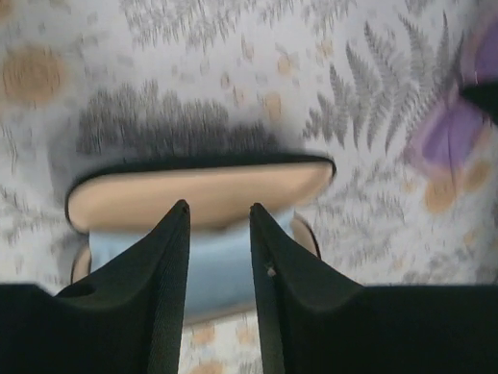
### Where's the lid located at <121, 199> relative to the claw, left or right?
Left.

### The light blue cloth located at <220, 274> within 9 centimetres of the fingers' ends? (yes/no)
No.

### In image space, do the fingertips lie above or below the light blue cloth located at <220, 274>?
Above.

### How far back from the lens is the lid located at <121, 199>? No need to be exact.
22 centimetres.

